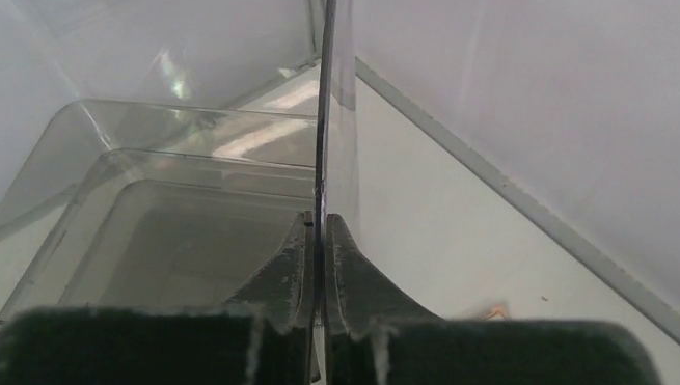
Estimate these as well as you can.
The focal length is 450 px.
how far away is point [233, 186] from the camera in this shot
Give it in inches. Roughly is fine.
About 17 in from the camera.

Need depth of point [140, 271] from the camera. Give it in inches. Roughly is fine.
Somewhere near 16 in.

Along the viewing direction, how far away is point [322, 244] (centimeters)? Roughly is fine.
I'd estimate 11 cm.

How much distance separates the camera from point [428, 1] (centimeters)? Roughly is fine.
Somewhere near 45 cm.

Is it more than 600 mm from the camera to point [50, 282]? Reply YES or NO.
NO.

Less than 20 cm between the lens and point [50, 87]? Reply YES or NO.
NO.

